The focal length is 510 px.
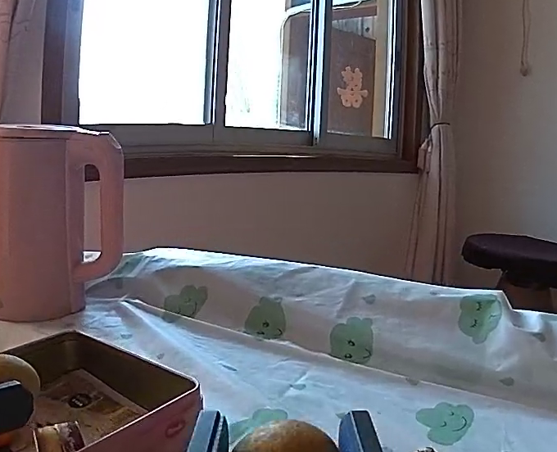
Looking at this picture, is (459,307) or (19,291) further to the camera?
(19,291)

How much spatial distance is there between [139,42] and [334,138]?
962 millimetres

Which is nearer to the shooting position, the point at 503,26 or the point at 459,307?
the point at 459,307

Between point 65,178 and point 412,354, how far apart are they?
399mm

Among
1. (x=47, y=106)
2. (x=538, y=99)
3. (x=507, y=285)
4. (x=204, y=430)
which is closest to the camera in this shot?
(x=204, y=430)

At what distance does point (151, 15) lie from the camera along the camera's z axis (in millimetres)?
1460

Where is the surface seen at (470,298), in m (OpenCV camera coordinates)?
(0.187, 0.067, 0.461)

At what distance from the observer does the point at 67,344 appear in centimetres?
37.3

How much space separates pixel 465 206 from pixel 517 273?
73.6 centimetres

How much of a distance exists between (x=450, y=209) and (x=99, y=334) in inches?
87.09

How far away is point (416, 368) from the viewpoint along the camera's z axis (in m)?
0.421

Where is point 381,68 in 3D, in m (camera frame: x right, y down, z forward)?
(0.500, -0.787, 2.369)

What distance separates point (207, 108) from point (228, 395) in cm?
138.8

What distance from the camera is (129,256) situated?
2.011ft

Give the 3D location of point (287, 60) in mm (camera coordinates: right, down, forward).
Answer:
(37, -662, 1927)

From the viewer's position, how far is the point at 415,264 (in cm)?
245.3

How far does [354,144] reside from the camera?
2.209 metres

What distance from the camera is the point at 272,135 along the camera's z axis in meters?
1.854

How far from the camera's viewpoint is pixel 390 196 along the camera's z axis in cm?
232.8

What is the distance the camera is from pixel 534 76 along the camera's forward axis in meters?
2.270

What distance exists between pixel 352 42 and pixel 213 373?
2092mm

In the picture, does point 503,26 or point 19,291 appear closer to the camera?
point 19,291

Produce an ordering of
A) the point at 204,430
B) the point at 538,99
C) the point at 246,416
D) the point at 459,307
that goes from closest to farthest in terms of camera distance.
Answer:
the point at 204,430
the point at 246,416
the point at 459,307
the point at 538,99
